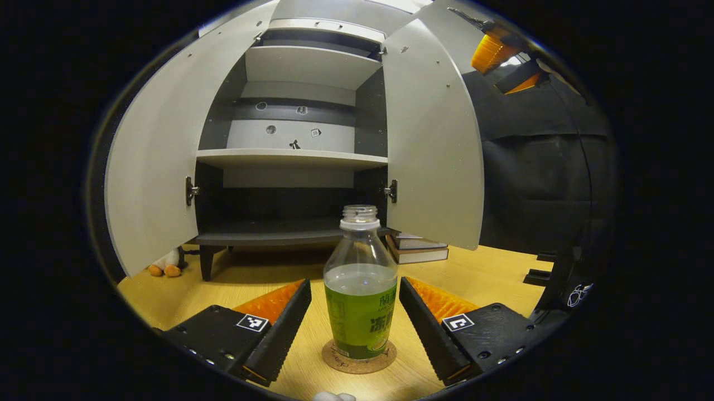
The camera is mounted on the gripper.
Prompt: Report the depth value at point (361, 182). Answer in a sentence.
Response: Looking through the camera, point (361, 182) is about 58.9 cm away.

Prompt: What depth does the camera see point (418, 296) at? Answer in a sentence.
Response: Point (418, 296) appears at a camera distance of 10.8 cm.

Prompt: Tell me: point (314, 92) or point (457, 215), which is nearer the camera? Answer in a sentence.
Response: Of the two, point (314, 92) and point (457, 215), the one nearest the camera is point (457, 215).

